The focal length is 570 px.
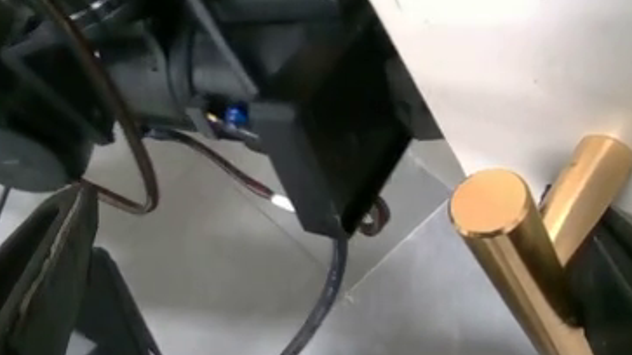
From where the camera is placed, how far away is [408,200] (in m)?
0.781

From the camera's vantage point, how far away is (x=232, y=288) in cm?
76.3

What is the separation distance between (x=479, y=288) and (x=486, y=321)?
0.170ft

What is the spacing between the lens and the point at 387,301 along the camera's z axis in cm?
88.7

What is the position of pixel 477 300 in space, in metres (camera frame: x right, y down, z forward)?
(0.230, 0.176, 0.818)

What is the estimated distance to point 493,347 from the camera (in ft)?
2.532

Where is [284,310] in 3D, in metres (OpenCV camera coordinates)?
(-0.047, 0.196, 0.822)

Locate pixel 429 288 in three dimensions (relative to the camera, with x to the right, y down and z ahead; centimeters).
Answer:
(17.0, 16.9, 86.6)

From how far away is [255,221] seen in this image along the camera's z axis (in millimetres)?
713

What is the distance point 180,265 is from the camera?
0.714 metres

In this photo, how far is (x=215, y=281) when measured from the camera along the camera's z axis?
0.744 meters

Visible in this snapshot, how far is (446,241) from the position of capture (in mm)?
862

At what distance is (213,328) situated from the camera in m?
0.791
